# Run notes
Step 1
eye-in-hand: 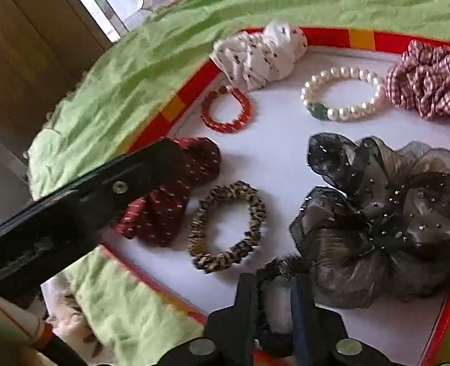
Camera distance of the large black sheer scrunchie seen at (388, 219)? 125 mm
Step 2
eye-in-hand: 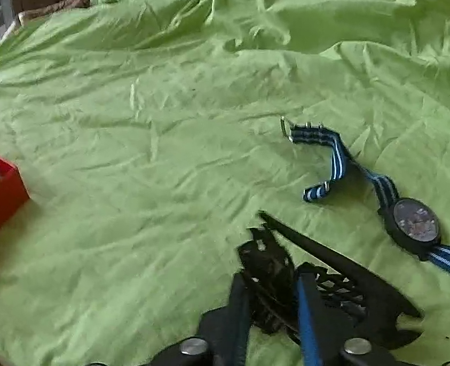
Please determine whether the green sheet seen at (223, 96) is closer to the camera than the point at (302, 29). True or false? true
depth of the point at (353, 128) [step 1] 219 mm
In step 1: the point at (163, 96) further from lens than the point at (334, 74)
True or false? true
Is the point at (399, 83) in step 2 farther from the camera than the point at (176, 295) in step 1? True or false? true
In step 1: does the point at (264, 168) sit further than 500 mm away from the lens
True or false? false
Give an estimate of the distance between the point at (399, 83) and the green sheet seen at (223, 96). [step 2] 185 mm
